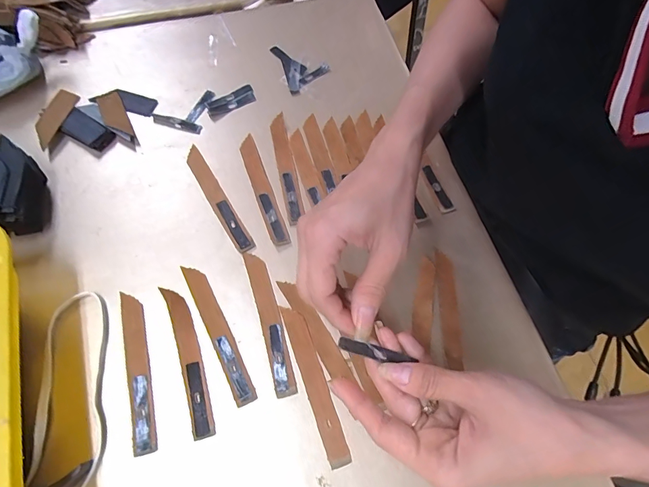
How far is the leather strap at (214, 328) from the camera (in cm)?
32.0
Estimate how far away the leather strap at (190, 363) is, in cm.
31.0
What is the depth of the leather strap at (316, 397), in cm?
31.0
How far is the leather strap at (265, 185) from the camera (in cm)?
37.5
